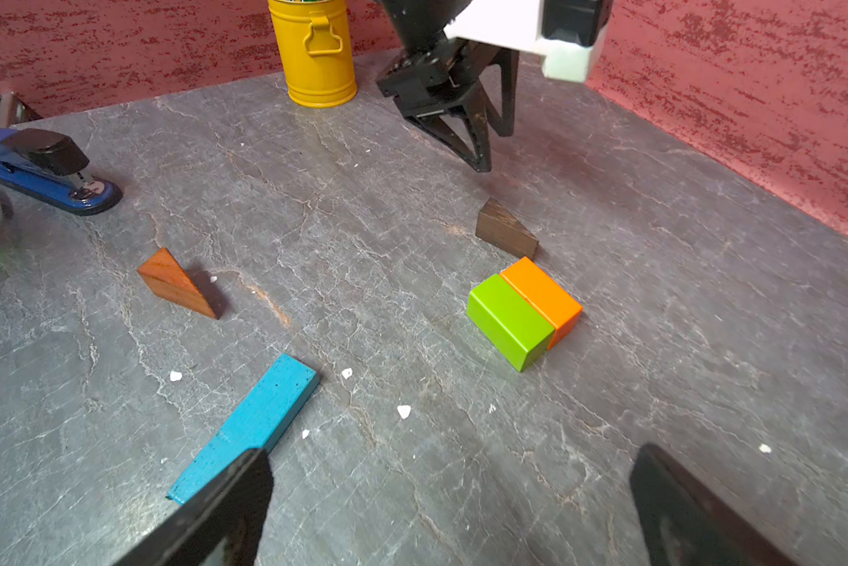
The green block @ (513, 325) width? Answer: Probably around 3.8 cm.
What is the longest dimension of the green block @ (513, 325)? Answer: Probably 6.4 cm.
Which one is more distant from the lens: the yellow pencil cup or the green block @ (513, 325)? Answer: Probably the yellow pencil cup.
